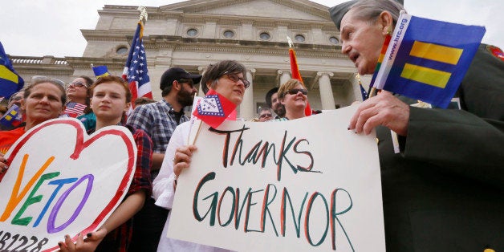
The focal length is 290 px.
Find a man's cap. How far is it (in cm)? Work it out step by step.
Location: (176, 76)
Edges: (161, 79), (200, 75)
Size in the image = √((200 - 161)² + (79 - 75)²) = 39 px
True size ≈ 23.3 cm
Distance = focal length · true size / size in the image = 290 · 23.3 / 39 = 173.3 cm
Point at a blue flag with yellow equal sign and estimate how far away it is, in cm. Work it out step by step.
Location: (428, 58)
Edges: (374, 86), (484, 30)
Size in the image = √((484 - 374)² + (86 - 30)²) = 123 px
True size ≈ 32.6 cm
Distance = focal length · true size / size in the image = 290 · 32.6 / 123 = 76.9 cm
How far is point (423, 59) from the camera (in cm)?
77.7
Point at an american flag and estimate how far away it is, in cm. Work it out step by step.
Location: (137, 67)
Edges: (138, 22), (139, 96)
Size in the image = √((139 - 138)² + (96 - 22)²) = 74 px
True size ≈ 85.9 cm
Distance = focal length · true size / size in the image = 290 · 85.9 / 74 = 336.6 cm
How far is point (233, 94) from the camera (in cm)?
122.7
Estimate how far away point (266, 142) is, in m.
0.966
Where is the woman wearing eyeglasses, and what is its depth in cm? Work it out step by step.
Location: (80, 101)
Edges: (76, 78), (86, 129)
Size in the image = √((86 - 76)² + (129 - 78)²) = 52 px
True size ≈ 39.6 cm
Distance = focal length · true size / size in the image = 290 · 39.6 / 52 = 220.8 cm
